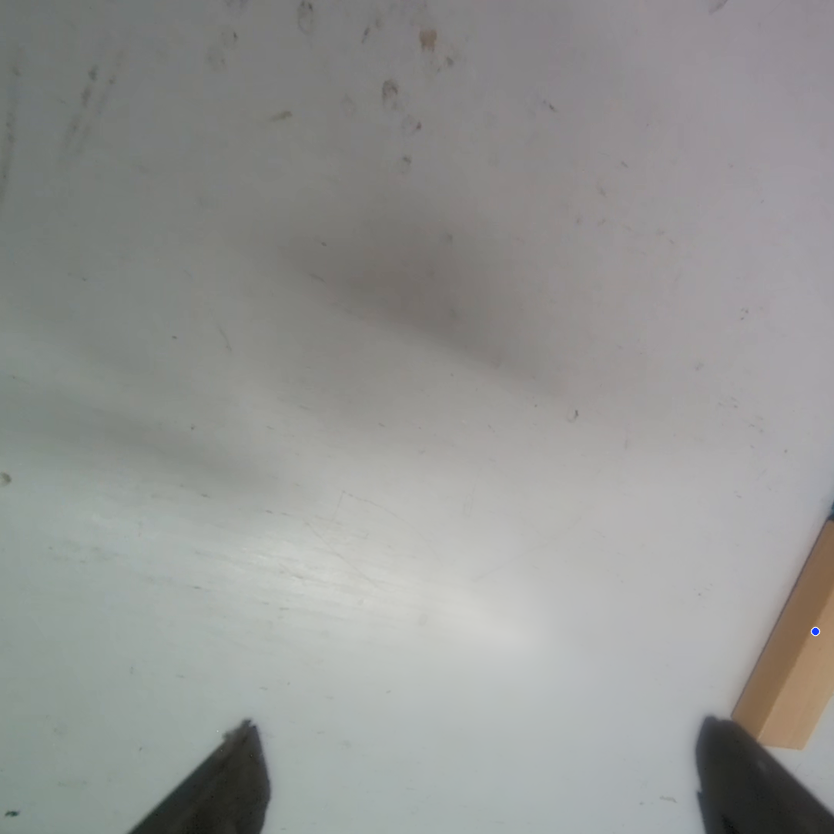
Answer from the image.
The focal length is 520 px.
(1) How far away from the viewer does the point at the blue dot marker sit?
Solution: 7.8 inches
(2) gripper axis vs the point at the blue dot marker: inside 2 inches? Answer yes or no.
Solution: No
